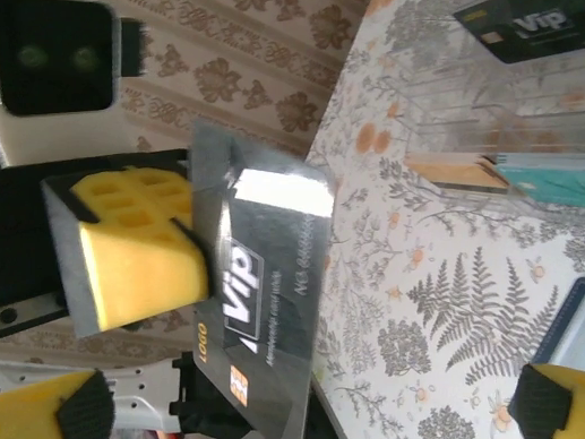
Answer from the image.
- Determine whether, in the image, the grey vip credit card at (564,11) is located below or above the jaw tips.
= above
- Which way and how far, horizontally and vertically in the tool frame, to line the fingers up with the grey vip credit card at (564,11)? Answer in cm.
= right: 12.6 and up: 7.4
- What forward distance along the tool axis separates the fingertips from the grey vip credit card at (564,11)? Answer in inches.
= 6.7
